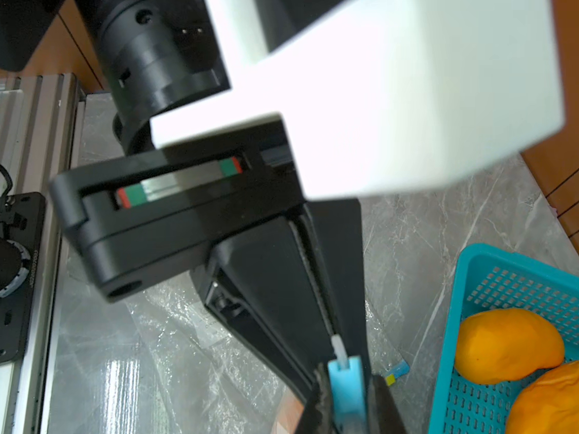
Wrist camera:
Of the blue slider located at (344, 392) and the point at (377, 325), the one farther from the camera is the point at (377, 325).
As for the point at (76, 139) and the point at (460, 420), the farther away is the point at (76, 139).
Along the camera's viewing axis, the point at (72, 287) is 47.7 cm out.
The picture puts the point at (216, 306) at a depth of 13.3 cm.
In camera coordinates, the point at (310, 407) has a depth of 8.3 cm.
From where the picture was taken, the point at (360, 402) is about 9.5 cm away.
